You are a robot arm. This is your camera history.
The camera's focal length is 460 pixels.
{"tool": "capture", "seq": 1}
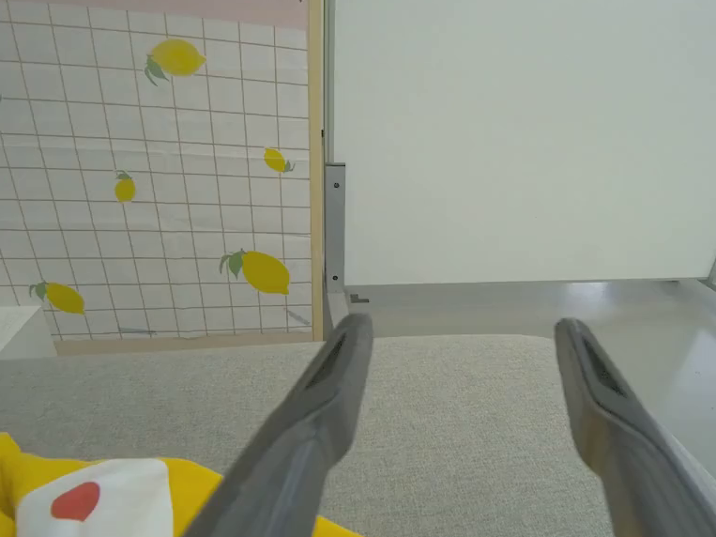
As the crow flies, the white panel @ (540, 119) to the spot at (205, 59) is 679 millimeters.
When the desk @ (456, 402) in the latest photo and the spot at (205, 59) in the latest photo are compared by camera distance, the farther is the spot at (205, 59) in the latest photo.
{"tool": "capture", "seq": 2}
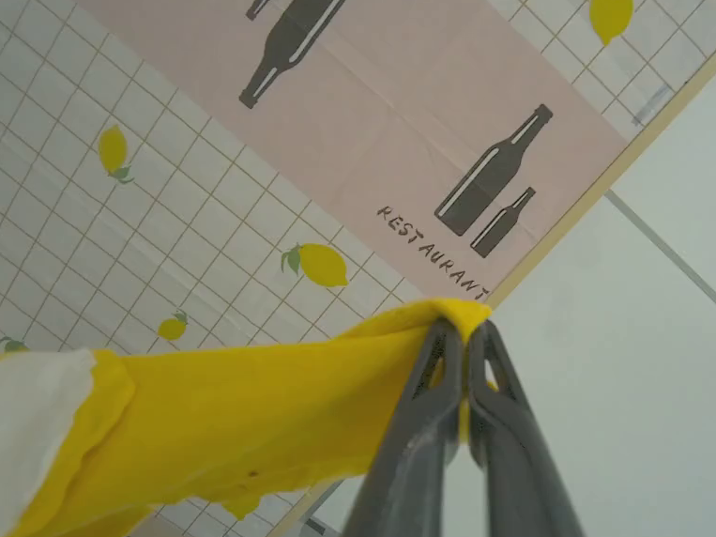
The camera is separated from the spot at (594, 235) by 705 millimeters.
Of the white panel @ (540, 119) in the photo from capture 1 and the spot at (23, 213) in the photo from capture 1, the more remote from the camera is the white panel @ (540, 119) in the photo from capture 1.
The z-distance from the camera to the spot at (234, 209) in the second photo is 618 millimeters.
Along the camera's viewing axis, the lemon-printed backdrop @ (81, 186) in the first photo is 813 millimeters out.
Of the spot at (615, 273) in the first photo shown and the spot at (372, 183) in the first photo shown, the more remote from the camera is the spot at (615, 273) in the first photo shown.
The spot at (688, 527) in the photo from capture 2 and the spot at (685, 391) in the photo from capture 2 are 301 millimeters apart.
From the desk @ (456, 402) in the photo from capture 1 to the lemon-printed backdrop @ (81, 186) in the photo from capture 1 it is 720 millimeters.
